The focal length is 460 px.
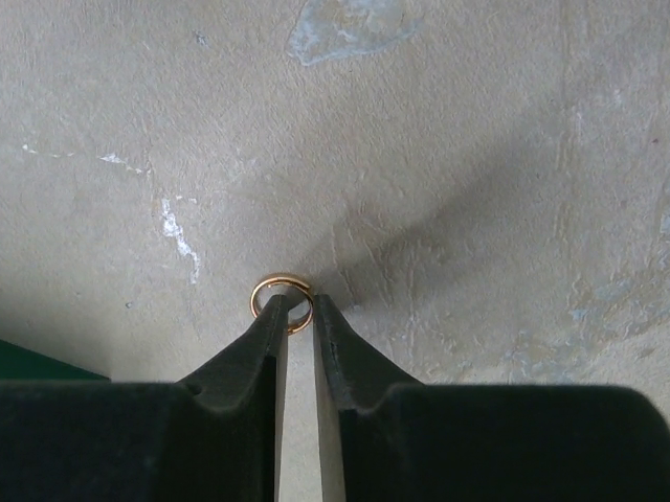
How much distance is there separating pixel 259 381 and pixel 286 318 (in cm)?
5.7

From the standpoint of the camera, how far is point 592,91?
121 mm

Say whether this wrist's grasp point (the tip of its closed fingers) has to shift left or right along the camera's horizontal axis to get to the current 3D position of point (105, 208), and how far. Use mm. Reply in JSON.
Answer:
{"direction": "left", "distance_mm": 63}

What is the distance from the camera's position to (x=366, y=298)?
0.492 ft

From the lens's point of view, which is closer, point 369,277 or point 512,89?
point 512,89

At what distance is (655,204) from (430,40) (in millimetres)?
78

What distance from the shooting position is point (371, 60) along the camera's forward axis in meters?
0.121

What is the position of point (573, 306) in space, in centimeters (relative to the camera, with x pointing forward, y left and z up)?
(14.6, -7.4, -1.8)

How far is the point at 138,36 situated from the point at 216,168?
0.135 feet

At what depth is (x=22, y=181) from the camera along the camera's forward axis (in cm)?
14.1

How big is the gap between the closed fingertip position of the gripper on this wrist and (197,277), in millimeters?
36

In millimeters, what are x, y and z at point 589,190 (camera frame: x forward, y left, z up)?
(132, -71, 17)

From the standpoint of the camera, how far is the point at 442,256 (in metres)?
0.142

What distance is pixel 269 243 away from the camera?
14.4cm

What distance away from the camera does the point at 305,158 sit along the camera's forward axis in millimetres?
133

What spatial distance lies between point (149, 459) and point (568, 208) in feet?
0.436

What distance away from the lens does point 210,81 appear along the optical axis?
12.5 cm

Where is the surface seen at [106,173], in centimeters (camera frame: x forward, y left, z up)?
(13.8, 7.2, 2.4)

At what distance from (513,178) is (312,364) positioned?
90 mm

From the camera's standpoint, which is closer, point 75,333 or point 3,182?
point 3,182

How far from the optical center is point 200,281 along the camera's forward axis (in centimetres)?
15.1

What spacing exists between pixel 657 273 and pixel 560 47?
0.241 ft

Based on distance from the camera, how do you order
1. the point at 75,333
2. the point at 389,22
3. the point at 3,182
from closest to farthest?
the point at 389,22, the point at 3,182, the point at 75,333

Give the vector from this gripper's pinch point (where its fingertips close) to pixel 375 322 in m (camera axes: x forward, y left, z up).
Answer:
(0.005, -0.025, -0.006)

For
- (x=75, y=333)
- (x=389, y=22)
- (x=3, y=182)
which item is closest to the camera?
(x=389, y=22)

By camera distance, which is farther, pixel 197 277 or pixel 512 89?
pixel 197 277

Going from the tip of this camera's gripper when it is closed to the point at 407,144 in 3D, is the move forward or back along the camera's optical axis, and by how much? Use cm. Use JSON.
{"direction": "back", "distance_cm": 2.0}
